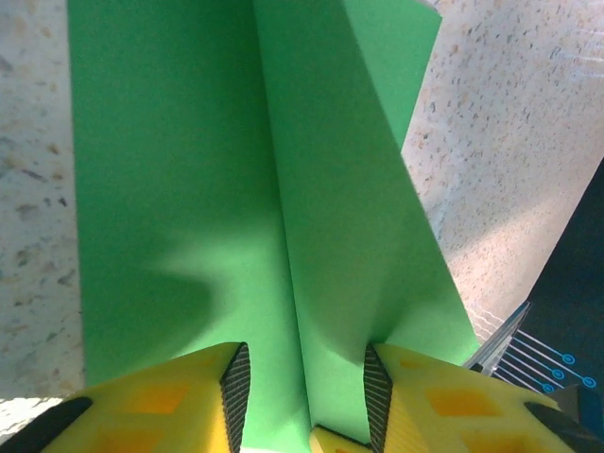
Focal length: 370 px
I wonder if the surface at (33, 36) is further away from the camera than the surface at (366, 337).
no
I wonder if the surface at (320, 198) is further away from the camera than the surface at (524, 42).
no
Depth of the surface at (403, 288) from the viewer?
8.9cm
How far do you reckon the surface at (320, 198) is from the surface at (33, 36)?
5.7cm
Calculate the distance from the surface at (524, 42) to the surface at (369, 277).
14.0cm
